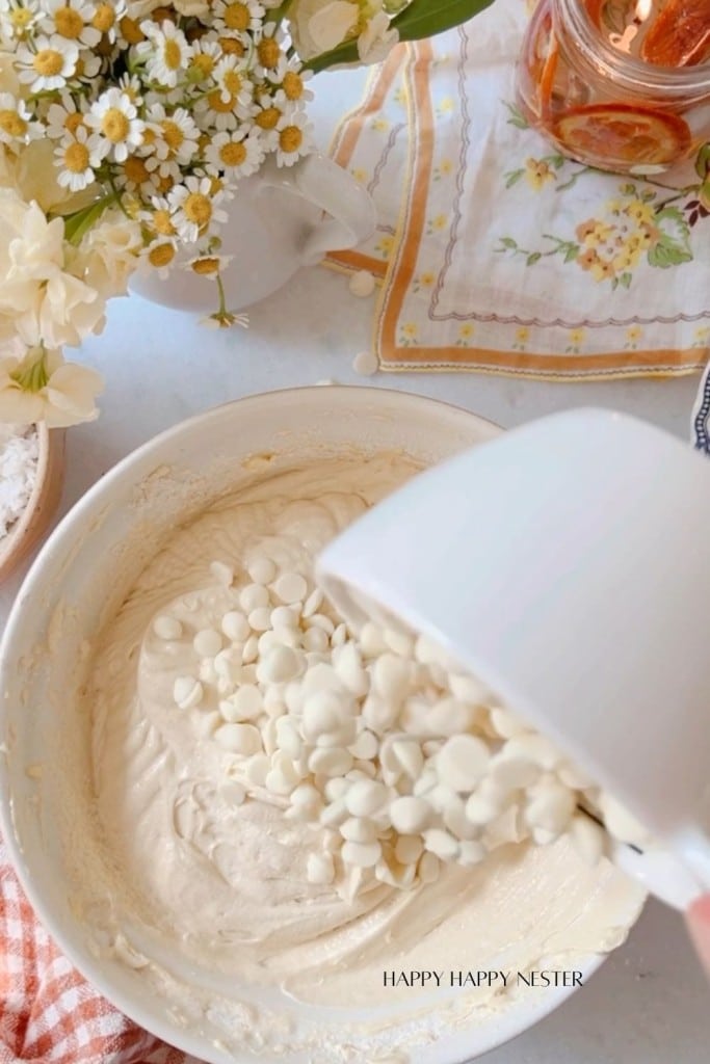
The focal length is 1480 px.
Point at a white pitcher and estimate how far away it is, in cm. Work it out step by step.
Pixel: (270, 235)
Edges: (153, 301), (358, 184)
Apparent size = sqrt((358 - 153)^2 + (301 - 184)^2) = 236 px
Real size: about 9.7 cm
Depth = focal length * real size / apparent size = 1480 * 9.7 / 236 = 60.8 cm
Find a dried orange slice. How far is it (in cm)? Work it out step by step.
Pixel: (623, 135)
Edges: (552, 129), (691, 140)
Apparent size = sqrt((691 - 552)^2 + (140 - 129)^2) = 139 px
Real size: about 6.2 cm
Depth = focal length * real size / apparent size = 1480 * 6.2 / 139 = 66.0 cm
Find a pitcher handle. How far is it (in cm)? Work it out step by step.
Pixel: (332, 203)
Edges: (303, 160), (352, 247)
Apparent size = sqrt((352 - 303)^2 + (247 - 160)^2) = 100 px
Real size: about 3.8 cm
Depth = focal length * real size / apparent size = 1480 * 3.8 / 100 = 56.2 cm
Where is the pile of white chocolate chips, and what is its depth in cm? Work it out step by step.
Pixel: (372, 736)
Edges: (156, 620), (594, 858)
Apparent size = sqrt((594 - 156)^2 + (858 - 620)^2) = 498 px
Real size: about 19.2 cm
Depth = focal length * real size / apparent size = 1480 * 19.2 / 498 = 57.1 cm
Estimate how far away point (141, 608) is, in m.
0.659
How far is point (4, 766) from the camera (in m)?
0.602
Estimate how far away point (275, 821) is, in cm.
62.0
